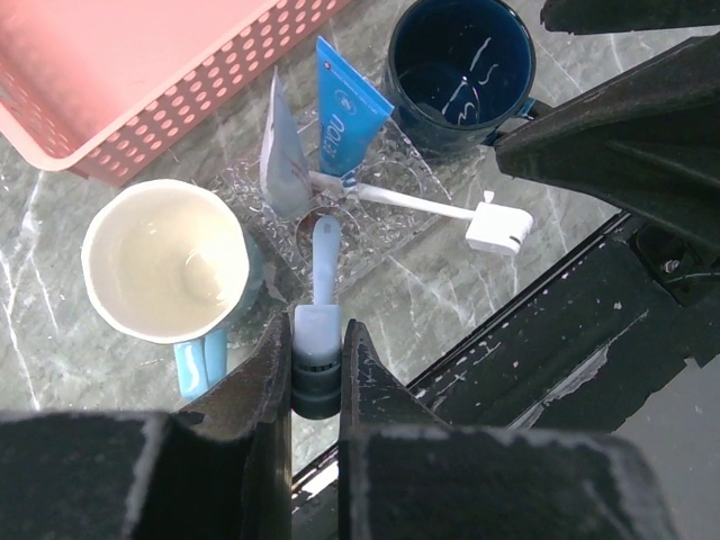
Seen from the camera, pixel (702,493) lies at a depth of 36.8 centimetres.
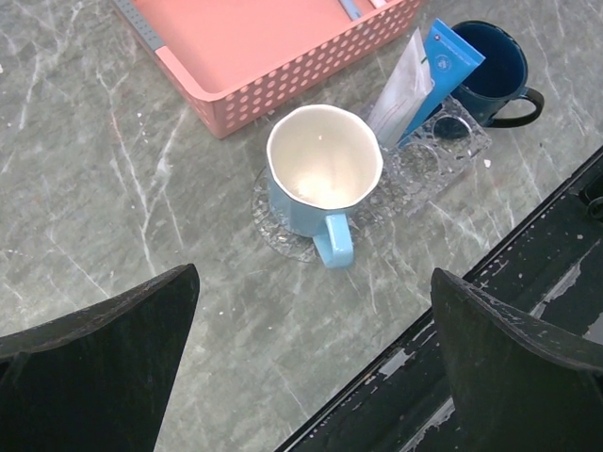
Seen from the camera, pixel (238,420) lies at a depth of 33.6 centimetres.
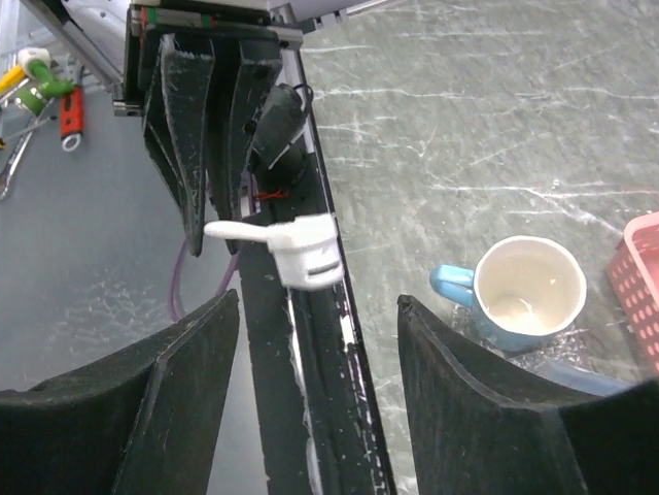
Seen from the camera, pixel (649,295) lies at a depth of 36.6 centimetres.
